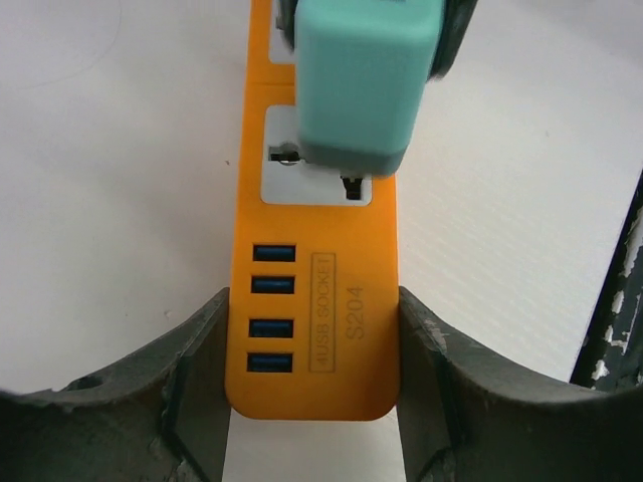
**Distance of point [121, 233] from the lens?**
~17.4 centimetres

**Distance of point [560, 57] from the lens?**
~24.5 centimetres

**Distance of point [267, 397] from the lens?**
~11.8 centimetres

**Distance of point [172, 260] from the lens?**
~17.3 centimetres

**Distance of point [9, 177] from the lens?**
~17.7 centimetres

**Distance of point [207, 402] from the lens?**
~9.8 centimetres

